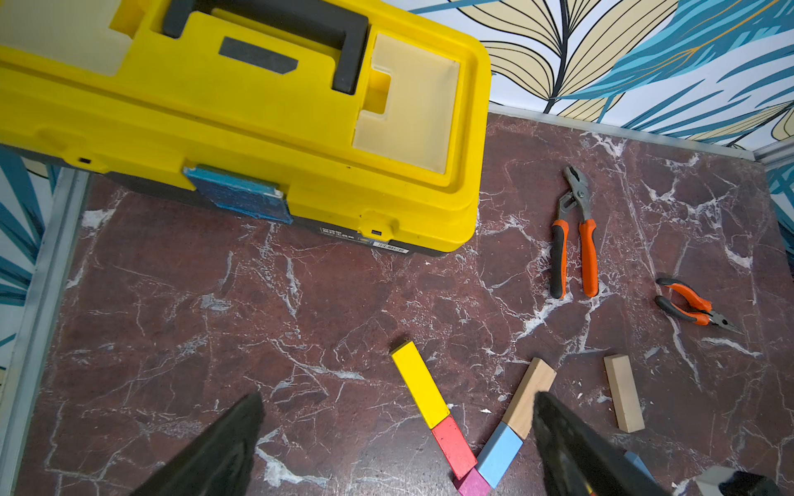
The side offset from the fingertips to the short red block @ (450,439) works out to 0.063 metres to the right.
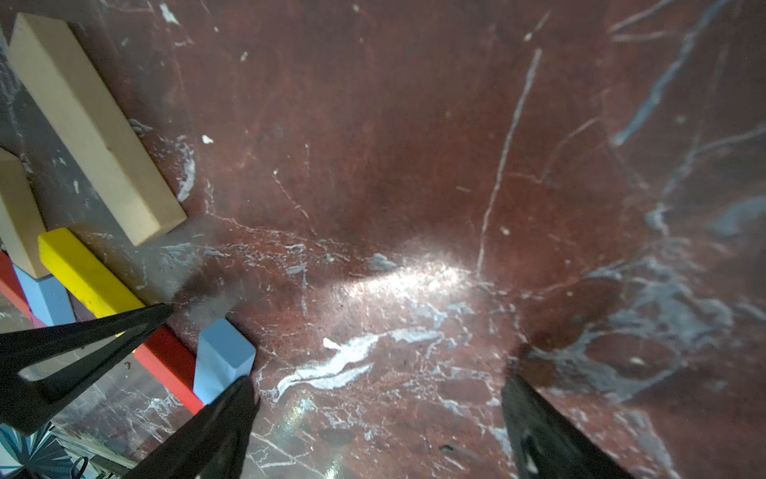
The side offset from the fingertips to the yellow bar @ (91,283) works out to 0.189 metres to the left.
